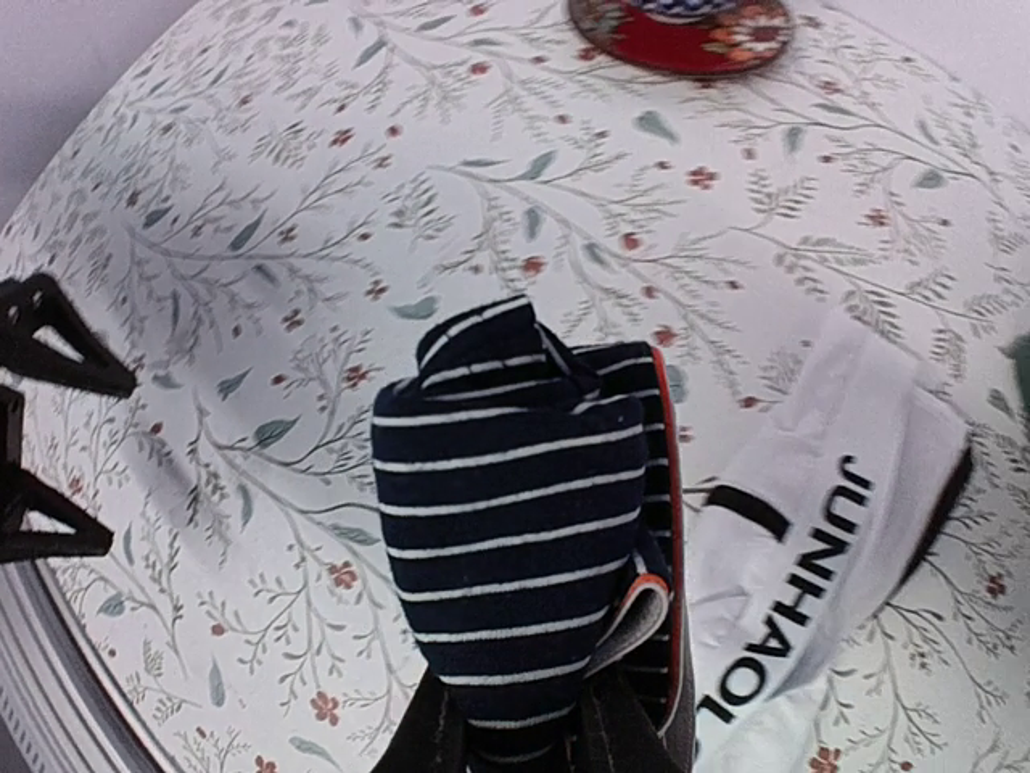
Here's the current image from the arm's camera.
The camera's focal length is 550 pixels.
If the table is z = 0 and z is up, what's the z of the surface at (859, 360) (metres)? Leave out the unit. 0.017
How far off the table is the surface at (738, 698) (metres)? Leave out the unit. 0.040
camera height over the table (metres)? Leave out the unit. 0.253
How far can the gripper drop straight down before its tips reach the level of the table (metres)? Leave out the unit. 0.149
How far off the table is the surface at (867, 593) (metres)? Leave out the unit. 0.024
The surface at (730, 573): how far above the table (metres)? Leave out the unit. 0.024
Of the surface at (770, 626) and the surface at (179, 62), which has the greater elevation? surface at (770, 626)
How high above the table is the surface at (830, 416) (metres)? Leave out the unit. 0.020
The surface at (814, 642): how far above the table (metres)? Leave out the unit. 0.030
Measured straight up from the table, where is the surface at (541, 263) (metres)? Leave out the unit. 0.000
